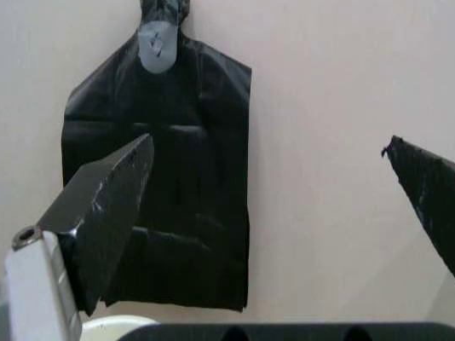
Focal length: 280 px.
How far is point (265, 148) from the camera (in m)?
0.480
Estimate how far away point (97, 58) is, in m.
0.480
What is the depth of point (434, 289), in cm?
49.3
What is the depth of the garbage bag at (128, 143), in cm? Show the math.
Physical size ≈ 29.4 cm
Edge pixels: (61, 143), (247, 145)
Size in the image = √((247 − 61)² + (145 − 143)²) = 186 px
Distance = focal length × physical size / size in the image = 280 × 29.4 / 186 = 44.3 cm
